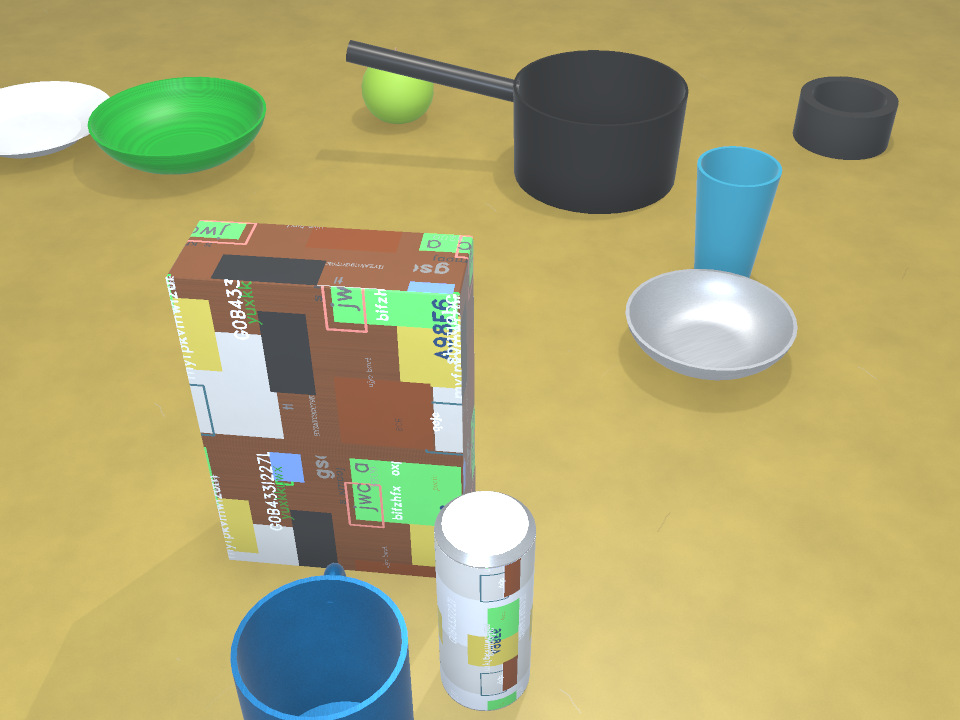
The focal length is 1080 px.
The depth at the cup at x=733, y=207 is 35.0 inches.
For the can at x=485, y=598 versus the pot at x=572, y=149, the deeper object is the pot.
Measured in 3D, the distance from the cup at x=733, y=207 to the box at x=330, y=387 is 16.9 inches.
Between the box at x=330, y=387 and the surface at x=483, y=474, the one closer to the camera is the box at x=330, y=387.
For the surface at x=149, y=137 versus the surface at x=749, y=169, closer to the camera is the surface at x=749, y=169.
